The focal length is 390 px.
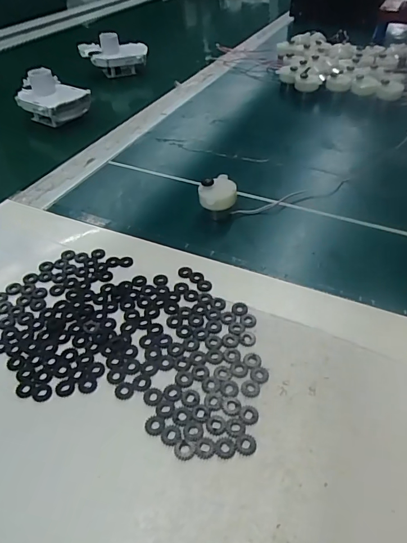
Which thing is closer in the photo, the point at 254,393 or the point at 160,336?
the point at 254,393

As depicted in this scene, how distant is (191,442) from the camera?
203mm

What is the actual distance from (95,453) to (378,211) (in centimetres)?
29.8

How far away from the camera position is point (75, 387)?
22.7 cm

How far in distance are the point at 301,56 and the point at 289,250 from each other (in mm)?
417

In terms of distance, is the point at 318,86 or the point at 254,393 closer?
the point at 254,393

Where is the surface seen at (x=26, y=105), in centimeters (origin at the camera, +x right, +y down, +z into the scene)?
(-21.0, -19.7, 46.8)

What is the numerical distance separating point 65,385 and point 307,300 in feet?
0.54

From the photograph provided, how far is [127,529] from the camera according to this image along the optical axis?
17.6 centimetres

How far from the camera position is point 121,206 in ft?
1.19

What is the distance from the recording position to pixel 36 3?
1.22 meters

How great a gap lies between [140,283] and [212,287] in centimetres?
5.2

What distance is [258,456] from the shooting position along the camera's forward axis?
0.651ft

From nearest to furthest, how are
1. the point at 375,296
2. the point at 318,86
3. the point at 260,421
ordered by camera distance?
the point at 260,421
the point at 375,296
the point at 318,86

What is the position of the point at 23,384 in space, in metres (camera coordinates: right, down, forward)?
(-0.104, 0.065, 0.228)

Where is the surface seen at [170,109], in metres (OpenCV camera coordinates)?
(-0.043, -0.210, 0.514)

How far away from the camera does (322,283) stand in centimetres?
28.9

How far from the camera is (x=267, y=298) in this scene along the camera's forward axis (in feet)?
0.91

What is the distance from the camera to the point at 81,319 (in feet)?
0.86

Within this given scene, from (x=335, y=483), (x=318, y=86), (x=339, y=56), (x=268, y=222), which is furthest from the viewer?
(x=339, y=56)

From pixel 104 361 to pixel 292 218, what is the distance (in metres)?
0.20

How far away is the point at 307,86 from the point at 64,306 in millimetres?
428

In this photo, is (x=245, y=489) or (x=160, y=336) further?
(x=160, y=336)
